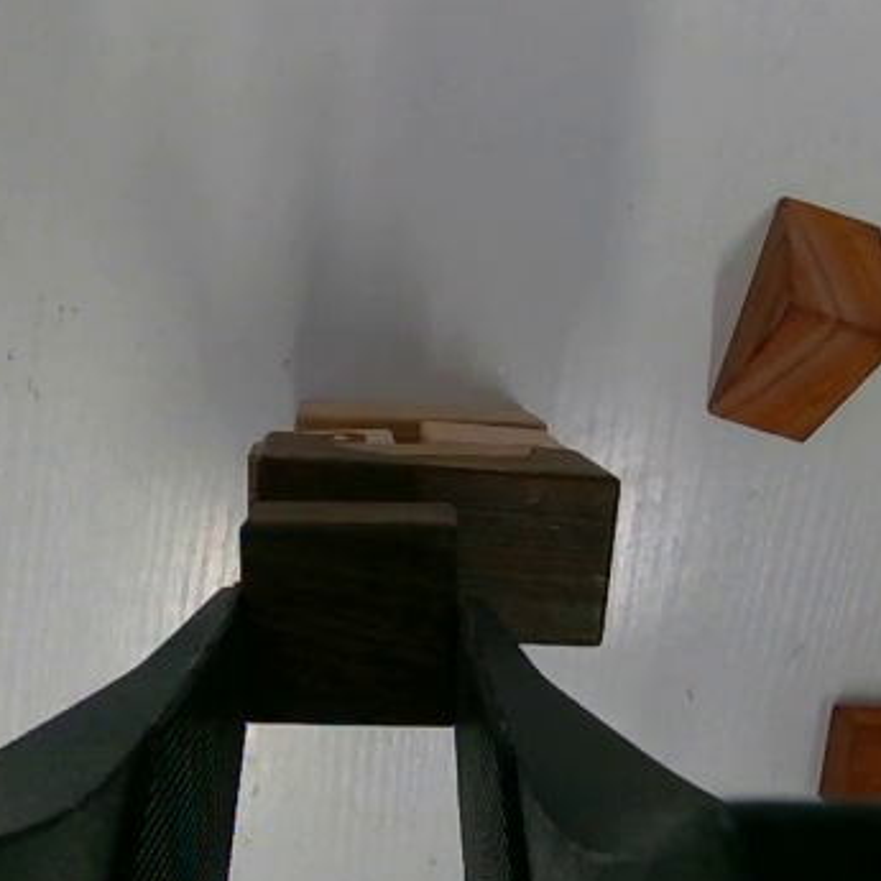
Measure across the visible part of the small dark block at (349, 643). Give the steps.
Physical size ≈ 3.1 cm
Edges: (349, 504), (349, 723)
Size in pixels = 723 − 504 = 219 px
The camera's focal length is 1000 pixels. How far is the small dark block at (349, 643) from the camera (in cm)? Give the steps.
Depth = focal length × physical size / size in pixels = 1000 × 3.1 / 219 = 14.2 cm
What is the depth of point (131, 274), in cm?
25.3
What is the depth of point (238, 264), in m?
0.254
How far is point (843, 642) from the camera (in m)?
0.283
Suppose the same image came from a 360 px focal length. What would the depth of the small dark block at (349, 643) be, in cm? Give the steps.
Depth = focal length × physical size / size in pixels = 360 × 3.1 / 219 = 5.1 cm
